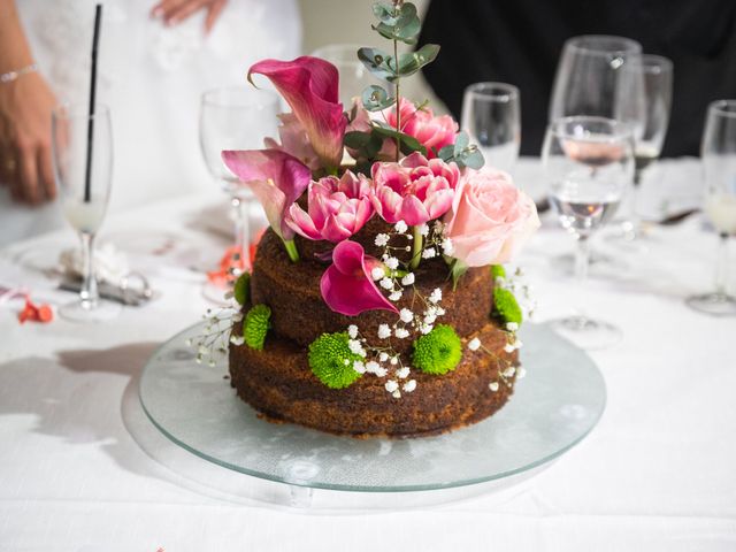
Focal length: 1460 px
Tell me if the drinking glass with liquid at 585,199 is farther away than the glass cake stand.
A) Yes B) No
A) Yes

Which of the cake's bottom tier at 370,396 and the point at 659,373 is the camera farther from?
A) the point at 659,373 B) the cake's bottom tier at 370,396
A) the point at 659,373

Which is nearer to the camera, would you say: the black straw or the brown cake at 376,255?
A) the black straw B) the brown cake
B) the brown cake

Depth estimate for the point at 6,381, please.
A) 68.1 cm B) 115.1 cm
B) 115.1 cm

